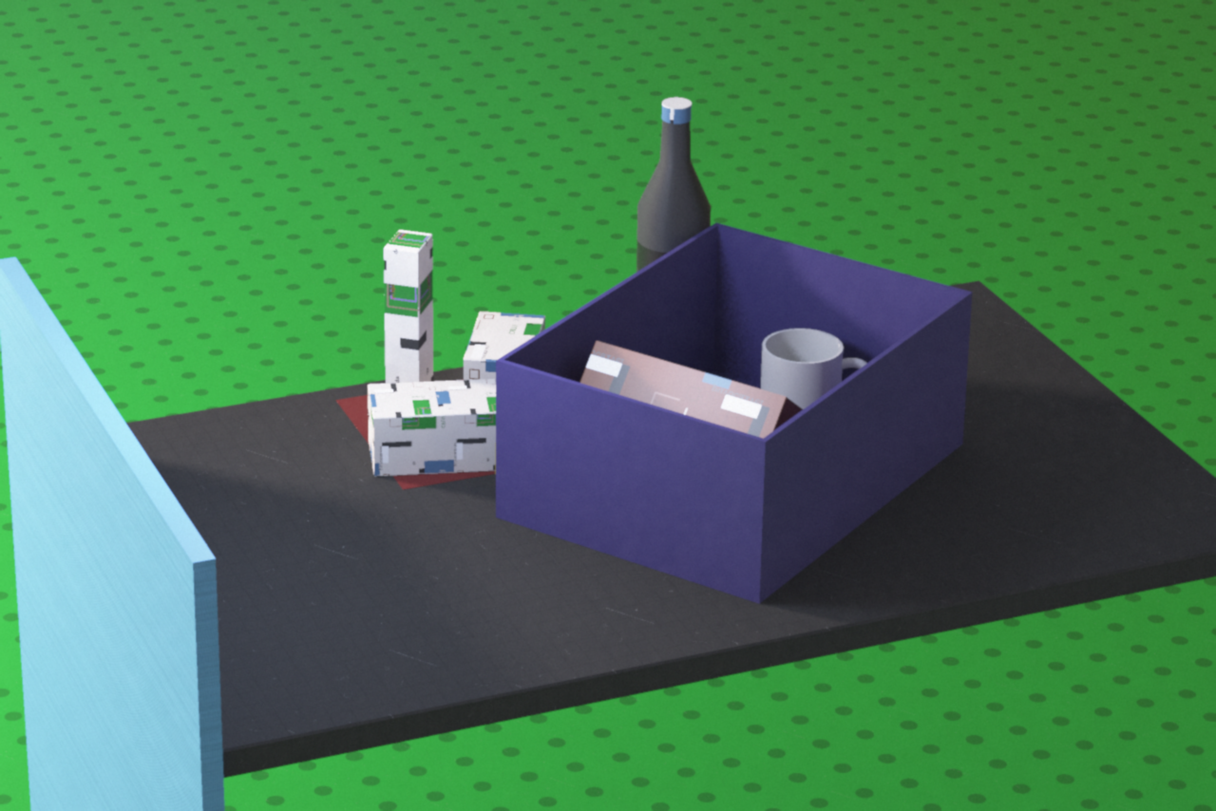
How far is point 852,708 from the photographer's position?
458.6cm

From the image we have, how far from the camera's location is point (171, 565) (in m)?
3.213

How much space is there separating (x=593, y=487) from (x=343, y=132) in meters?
2.761

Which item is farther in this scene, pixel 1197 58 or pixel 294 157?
pixel 1197 58

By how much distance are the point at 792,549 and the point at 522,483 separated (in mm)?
276

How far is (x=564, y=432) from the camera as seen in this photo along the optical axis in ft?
11.632

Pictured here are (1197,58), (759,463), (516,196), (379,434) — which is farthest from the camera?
(1197,58)

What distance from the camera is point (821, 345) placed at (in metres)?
3.798

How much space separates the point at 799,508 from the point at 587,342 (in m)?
0.312

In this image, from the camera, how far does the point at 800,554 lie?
353.7 centimetres

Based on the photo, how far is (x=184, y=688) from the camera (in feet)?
10.629

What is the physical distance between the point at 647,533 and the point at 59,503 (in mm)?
570

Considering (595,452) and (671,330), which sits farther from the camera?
(671,330)

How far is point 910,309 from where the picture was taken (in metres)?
3.758

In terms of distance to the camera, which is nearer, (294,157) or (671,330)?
(671,330)

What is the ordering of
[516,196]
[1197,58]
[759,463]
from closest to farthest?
[759,463] < [516,196] < [1197,58]

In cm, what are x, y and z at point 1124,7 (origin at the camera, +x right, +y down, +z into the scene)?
(94.4, -72.9, 681.9)

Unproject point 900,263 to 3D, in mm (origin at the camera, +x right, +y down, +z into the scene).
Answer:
(453, -220, 5782)

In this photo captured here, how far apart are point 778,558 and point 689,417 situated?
0.163 m

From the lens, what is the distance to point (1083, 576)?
139.63 inches

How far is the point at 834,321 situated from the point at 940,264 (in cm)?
198.9

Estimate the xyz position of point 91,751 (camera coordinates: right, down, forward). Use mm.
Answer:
(-504, 338, 3640)

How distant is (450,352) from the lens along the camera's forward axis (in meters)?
5.473
